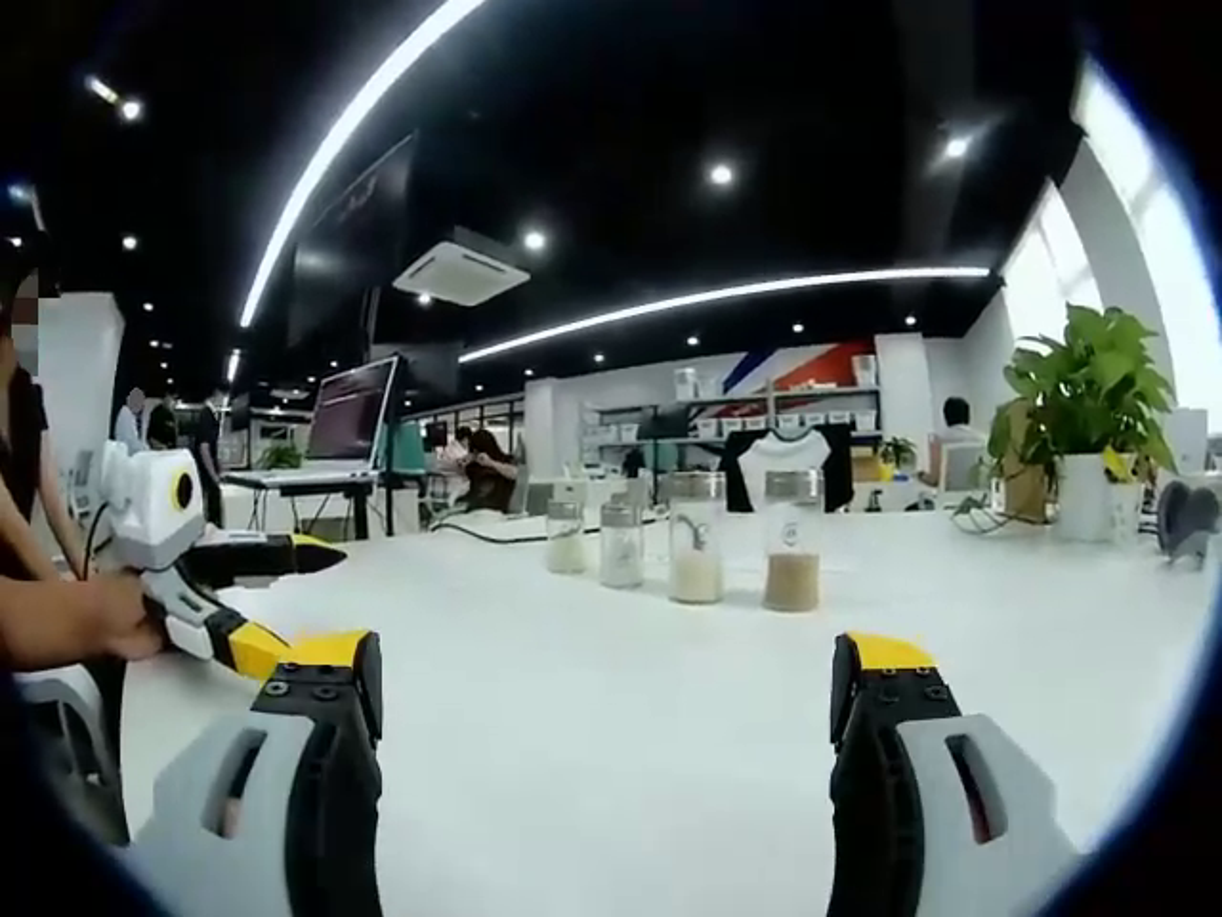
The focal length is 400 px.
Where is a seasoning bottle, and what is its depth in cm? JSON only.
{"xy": [697, 491], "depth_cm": 35.3}
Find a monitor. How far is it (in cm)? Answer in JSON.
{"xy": [350, 409], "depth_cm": 76.5}
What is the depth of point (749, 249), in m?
3.276
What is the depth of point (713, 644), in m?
0.260
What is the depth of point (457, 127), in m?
1.719
